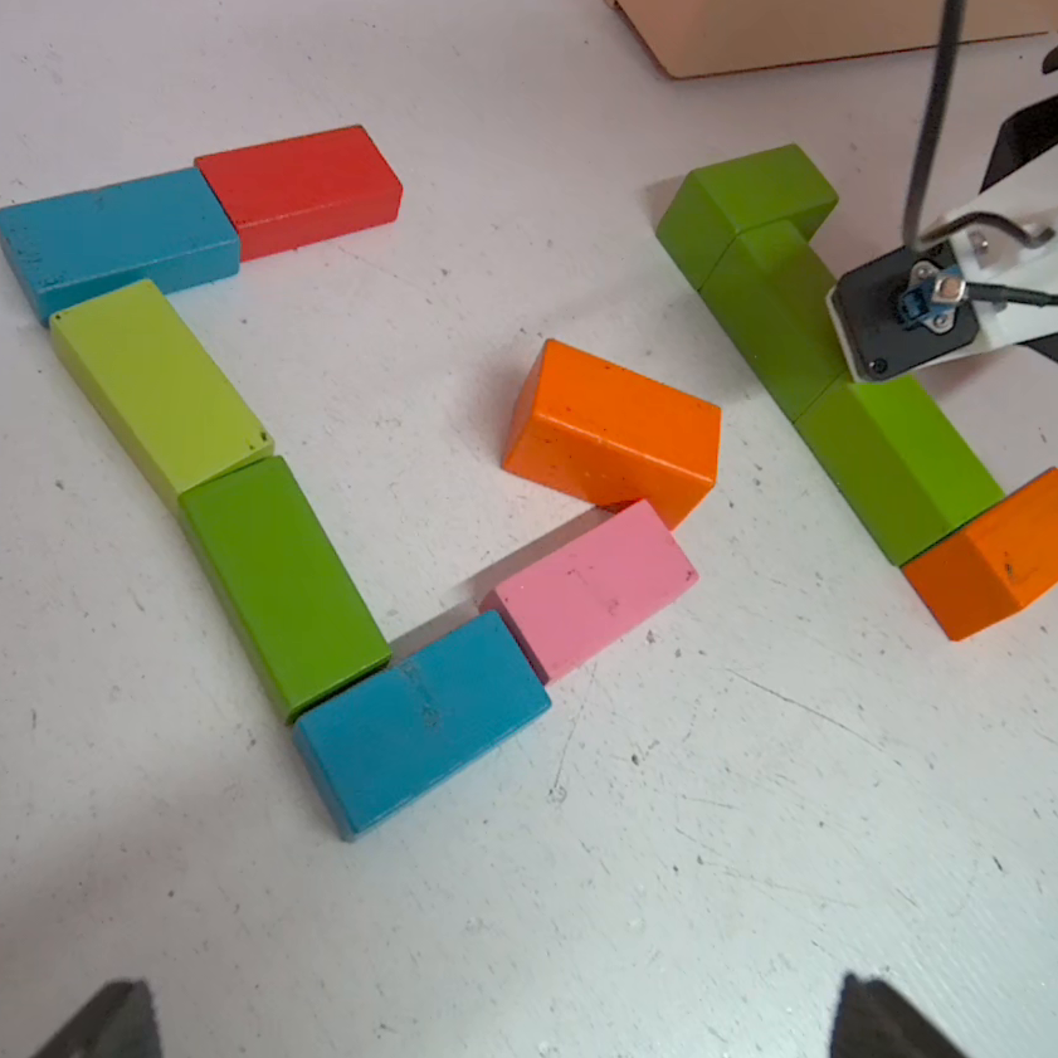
### Could you figure out which of the light green block near 157,386 and the red block near 302,183 is farther away? Tell me briefly.
The red block is farther.

### Does the dark green block near 286,584 have a width larger than 1cm? True or false?
true

### For a 7cm opening, is the light green block near 157,386 narrow enough? True or false?
true

### Please tell me how long the light green block near 157,386 is. (Unit: cm) Tell me briefly.
Best guess, 5.9cm.

### How broad is the pink block near 591,590 in cm? Tell me briefly.
2.9cm wide.

### How long is the dark green block near 286,584 physically in cm? Tell me briefly.
About 6.1cm, I think.

### what is distance of the pink block near 591,590 to the camera
(Unit: cm) Tell me briefly.
23.7cm from the camera.

